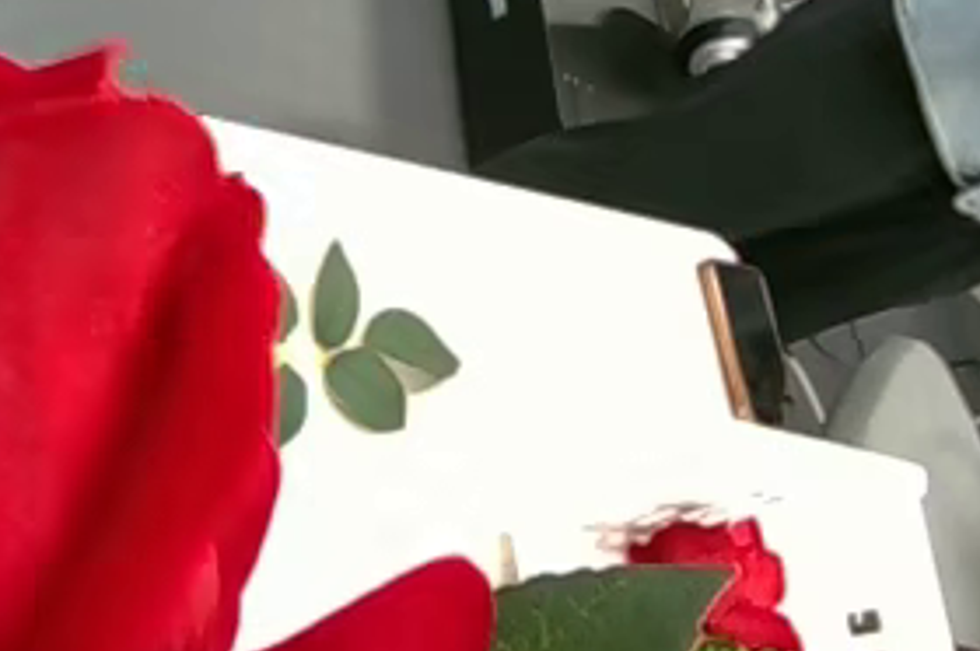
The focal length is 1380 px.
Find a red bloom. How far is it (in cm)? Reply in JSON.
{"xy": [761, 635], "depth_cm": 70.3}
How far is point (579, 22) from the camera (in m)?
2.235
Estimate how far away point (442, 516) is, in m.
0.658
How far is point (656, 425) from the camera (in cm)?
65.2
